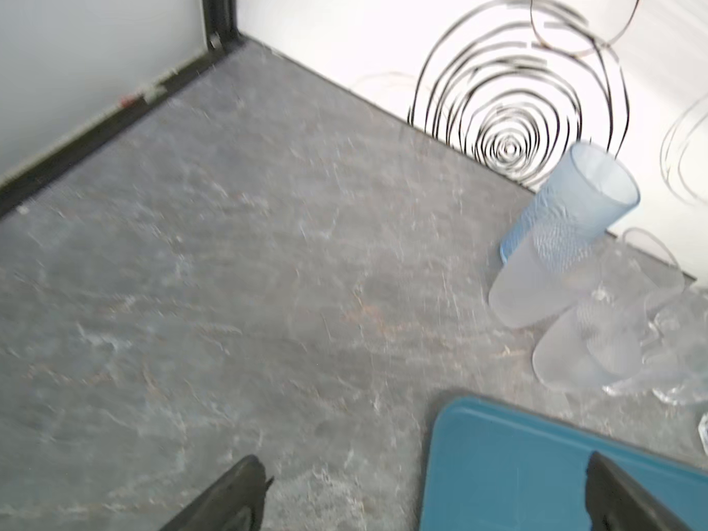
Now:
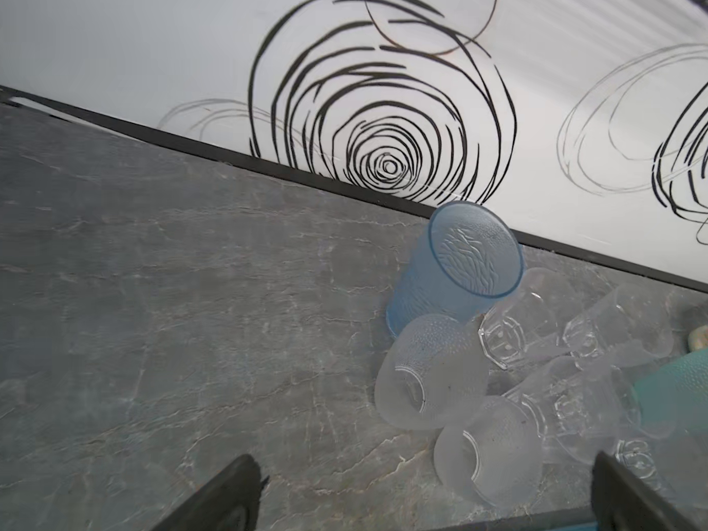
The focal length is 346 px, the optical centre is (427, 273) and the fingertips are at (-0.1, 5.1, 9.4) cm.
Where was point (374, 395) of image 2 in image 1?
[488, 297]
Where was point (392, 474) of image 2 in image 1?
[499, 356]
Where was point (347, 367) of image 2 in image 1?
[469, 271]
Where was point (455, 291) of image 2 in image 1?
[589, 194]
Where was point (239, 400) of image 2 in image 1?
[394, 263]
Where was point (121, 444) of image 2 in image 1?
[319, 259]
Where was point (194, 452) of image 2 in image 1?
[363, 282]
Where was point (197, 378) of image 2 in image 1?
[367, 239]
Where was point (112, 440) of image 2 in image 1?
[314, 254]
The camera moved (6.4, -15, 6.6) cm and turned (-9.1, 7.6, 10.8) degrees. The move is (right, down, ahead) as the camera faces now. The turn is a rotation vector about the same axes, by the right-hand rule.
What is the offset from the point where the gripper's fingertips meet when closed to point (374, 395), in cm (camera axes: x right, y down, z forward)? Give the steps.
Same point in image 1: (488, 297)
Lens distortion: small
With the camera's turn undone = (488, 297) rotated by (9.1, -7.6, -10.8) degrees = (440, 235)
Parallax in y = 235 − 395 = -160 px
Pixels from centre = 235 − 273 = -38 px
Depth = (focal length × move down − pixels from centre × move ahead) ÷ parallax = (346 × (-15) − (-38) × 6.6) ÷ (-160) = (-5190 − (-250.8)) ÷ (-160) = -4939.2 ÷ (-160) = 30.9 cm
Right of the camera ≈ -4.7 cm
Down from the camera ≈ 10.2 cm
From the fingertips = (right, down, depth) − fingertips = (-4.7, 10.2, 30.9) − (-0.1, 5.1, 9.4) = (-4.6, 5.1, 21.5) cm
If I closed now, would that point be between the fingertips? no
